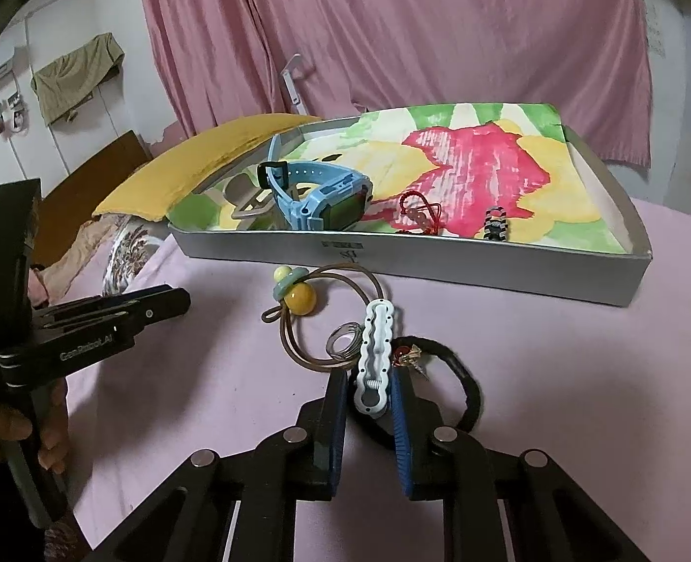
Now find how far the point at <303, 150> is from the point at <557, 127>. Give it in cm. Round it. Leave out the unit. 31
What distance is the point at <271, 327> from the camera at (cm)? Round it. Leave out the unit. 17
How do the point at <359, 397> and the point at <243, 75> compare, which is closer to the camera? point at <359, 397>
